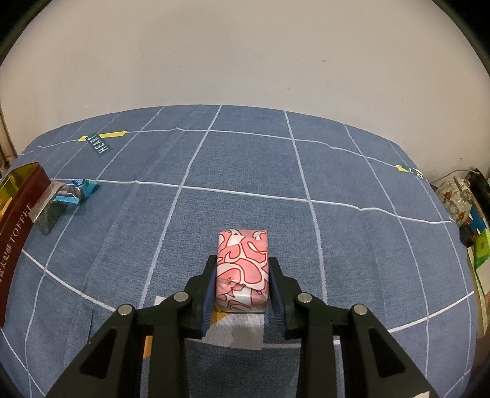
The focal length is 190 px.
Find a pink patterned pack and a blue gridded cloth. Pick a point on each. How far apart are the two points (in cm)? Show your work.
Pink patterned pack: pixel (242, 275), depth ≈ 9.9 cm
Blue gridded cloth: pixel (359, 230), depth ≈ 15.2 cm
Difference in the image plane ≈ 11.3 cm
Depth difference = 15.2 - 9.9 = 5.3 cm
Distance = √(difference in the image plane² + depth difference²) = √(11.3² + 5.3²) = 12.5 cm
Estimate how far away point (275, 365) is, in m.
0.084
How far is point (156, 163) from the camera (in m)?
0.201
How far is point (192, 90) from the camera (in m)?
0.313
